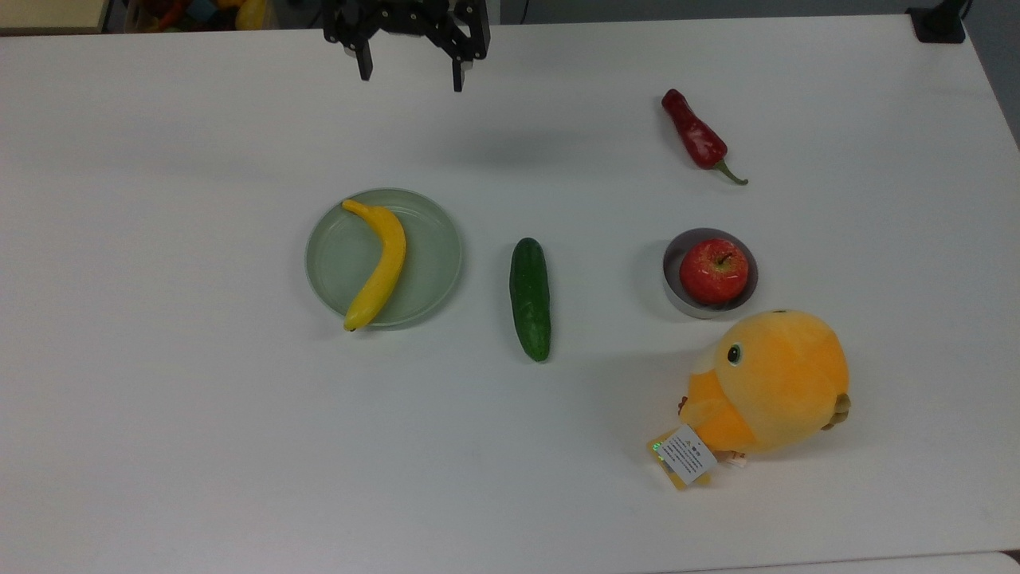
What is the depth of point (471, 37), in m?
0.634
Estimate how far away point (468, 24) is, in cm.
62.3
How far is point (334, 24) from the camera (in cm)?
64.4
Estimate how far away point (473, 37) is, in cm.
63.4
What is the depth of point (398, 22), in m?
0.634
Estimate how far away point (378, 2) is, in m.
0.619
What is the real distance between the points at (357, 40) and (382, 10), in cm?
5.1
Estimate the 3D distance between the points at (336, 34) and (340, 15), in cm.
2.1
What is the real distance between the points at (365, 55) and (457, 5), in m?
0.117
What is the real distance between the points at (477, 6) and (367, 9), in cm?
9.9
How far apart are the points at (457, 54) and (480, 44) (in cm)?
2.6
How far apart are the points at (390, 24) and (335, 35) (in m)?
0.057
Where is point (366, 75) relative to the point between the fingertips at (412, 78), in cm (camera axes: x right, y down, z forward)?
-4.4, -0.2, -0.5
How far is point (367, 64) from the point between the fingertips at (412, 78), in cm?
4.5
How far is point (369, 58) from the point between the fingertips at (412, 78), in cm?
4.6
